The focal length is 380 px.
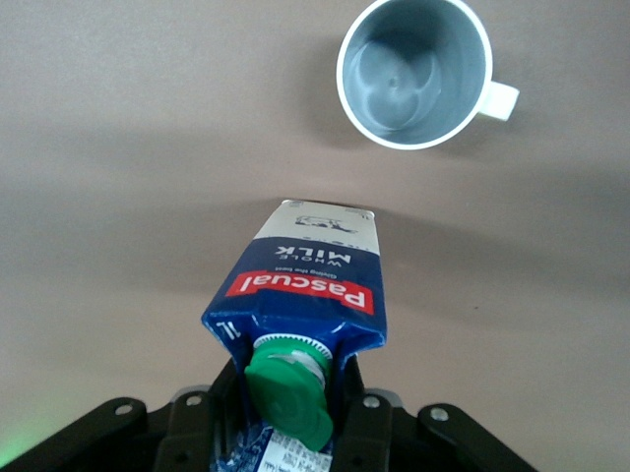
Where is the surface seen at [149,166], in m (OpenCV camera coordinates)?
(-0.147, -0.064, 0.330)

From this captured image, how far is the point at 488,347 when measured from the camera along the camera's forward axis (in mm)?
359

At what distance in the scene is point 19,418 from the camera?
443mm

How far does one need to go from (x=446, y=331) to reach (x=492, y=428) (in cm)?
12.7

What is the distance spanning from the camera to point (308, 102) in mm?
301

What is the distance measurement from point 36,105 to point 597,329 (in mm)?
531

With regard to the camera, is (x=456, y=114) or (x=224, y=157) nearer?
(x=456, y=114)

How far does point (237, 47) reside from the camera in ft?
0.962

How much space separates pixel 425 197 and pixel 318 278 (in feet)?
0.643

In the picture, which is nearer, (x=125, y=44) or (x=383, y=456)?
(x=383, y=456)

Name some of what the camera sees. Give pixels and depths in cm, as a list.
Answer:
- milk (300, 285): 14.5 cm
- cup (414, 74): 28.6 cm

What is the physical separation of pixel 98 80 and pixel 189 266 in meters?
0.174

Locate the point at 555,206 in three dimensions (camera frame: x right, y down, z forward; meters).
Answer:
(0.195, -0.028, 0.311)

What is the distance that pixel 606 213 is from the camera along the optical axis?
1.017 ft

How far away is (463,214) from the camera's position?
320mm

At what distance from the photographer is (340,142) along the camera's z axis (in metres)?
0.309

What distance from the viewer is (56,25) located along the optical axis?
11.78 inches
